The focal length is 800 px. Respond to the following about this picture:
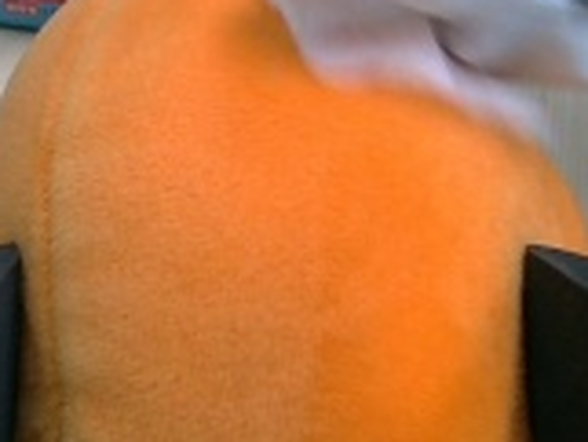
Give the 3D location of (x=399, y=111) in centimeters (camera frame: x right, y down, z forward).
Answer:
(1.4, -1.5, 11.1)

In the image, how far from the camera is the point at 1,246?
8.9 centimetres

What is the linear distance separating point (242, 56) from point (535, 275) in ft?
0.141

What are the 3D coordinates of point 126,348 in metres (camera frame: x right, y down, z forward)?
(-0.018, 0.013, 0.081)

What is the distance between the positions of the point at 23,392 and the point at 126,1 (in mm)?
50

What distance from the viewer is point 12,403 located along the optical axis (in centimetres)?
8.3

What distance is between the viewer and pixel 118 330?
0.268ft

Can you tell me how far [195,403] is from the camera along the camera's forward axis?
81 millimetres

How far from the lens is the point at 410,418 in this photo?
0.086 meters

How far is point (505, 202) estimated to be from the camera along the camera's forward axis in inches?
3.90

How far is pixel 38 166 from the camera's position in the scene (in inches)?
3.50

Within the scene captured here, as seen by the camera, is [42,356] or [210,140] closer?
[42,356]

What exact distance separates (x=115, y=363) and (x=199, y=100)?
1.42 inches

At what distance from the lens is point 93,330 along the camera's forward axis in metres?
0.082

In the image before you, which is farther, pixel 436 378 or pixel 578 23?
pixel 578 23

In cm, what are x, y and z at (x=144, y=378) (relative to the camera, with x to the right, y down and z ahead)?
(-1.6, 1.6, 8.1)

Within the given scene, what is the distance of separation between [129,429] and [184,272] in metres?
0.017

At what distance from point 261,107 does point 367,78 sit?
0.053ft

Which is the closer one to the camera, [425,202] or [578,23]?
[425,202]

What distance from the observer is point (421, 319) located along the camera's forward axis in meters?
0.087
